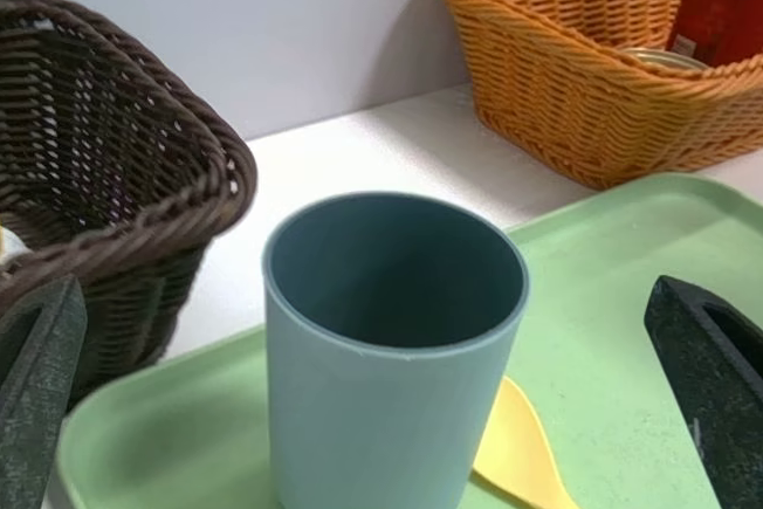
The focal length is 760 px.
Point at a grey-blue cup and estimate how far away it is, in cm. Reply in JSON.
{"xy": [394, 279], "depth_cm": 24.5}
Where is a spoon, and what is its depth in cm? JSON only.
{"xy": [515, 456], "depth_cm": 28.5}
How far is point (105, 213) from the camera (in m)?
0.349
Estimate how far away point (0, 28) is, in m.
0.339
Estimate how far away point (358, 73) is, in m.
0.483
